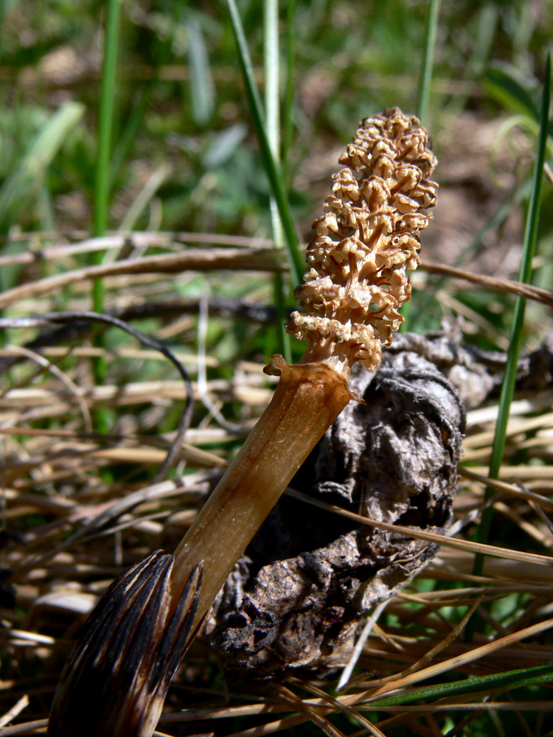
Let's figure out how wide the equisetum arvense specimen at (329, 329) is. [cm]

0.8 cm

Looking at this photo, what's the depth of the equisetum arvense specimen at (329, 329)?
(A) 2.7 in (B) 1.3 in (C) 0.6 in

(A) 2.7 in

